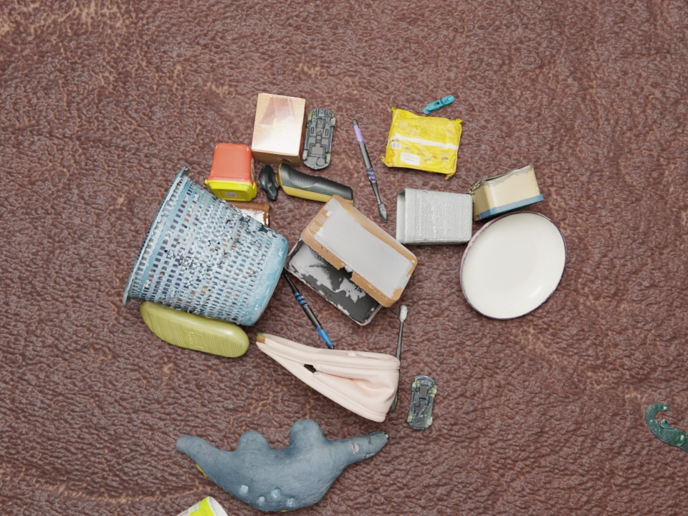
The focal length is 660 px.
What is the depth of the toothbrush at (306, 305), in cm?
112.1
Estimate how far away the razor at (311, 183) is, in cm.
111.5
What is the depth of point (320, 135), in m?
1.109
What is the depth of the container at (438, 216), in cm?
109.8
